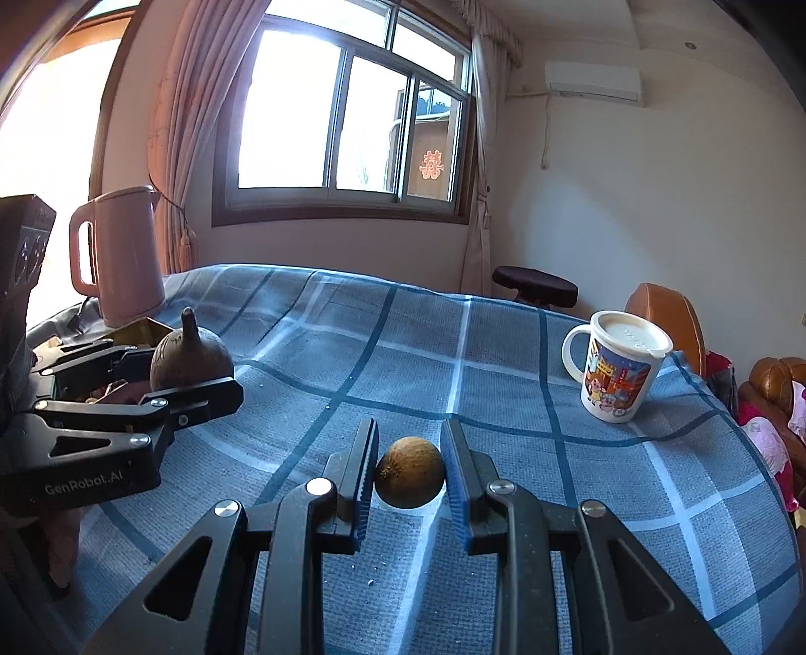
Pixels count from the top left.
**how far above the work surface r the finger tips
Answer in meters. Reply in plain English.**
To bring its tips level with the work surface, the hand must descend 0.079 m.

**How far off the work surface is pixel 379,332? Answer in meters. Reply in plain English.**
Relative to the work surface, the height of pixel 379,332 is 0.015 m.

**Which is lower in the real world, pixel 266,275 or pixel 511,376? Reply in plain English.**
Of pixel 266,275 and pixel 511,376, pixel 511,376 is lower.

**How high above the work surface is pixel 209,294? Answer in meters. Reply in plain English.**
Pixel 209,294 is 0.026 m above the work surface.

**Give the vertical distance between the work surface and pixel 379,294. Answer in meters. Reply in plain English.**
Measured up from the work surface, pixel 379,294 is at 0.047 m.

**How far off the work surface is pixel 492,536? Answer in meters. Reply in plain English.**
Relative to the work surface, the height of pixel 492,536 is 0.100 m.

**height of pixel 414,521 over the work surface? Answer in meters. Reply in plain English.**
Relative to the work surface, the height of pixel 414,521 is 0.000 m.

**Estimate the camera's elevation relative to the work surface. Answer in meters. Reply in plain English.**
The lens's height over the work surface is 0.168 m.

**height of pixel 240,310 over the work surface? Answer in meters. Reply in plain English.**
Pixel 240,310 is 0.017 m above the work surface.

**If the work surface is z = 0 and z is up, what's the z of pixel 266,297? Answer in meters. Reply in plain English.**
Measured up from the work surface, pixel 266,297 is at 0.030 m.

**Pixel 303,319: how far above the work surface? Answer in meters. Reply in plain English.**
Measured up from the work surface, pixel 303,319 is at 0.016 m.

